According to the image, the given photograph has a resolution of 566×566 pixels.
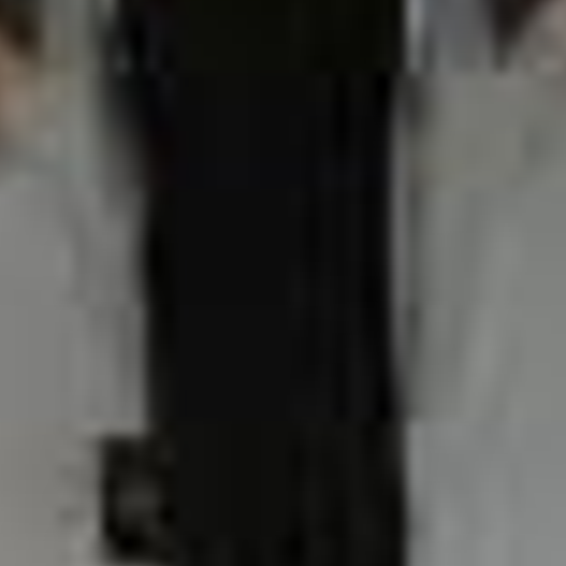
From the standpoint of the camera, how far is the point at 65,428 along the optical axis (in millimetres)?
393

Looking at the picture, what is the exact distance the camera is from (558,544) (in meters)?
0.42

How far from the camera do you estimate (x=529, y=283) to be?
396 millimetres

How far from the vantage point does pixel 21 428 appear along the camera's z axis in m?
0.39

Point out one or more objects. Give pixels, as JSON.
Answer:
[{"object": "dark upright handle", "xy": [268, 341]}]

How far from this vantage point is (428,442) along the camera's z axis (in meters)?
0.41

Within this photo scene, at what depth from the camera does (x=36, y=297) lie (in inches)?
14.99

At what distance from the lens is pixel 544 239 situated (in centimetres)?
39.2
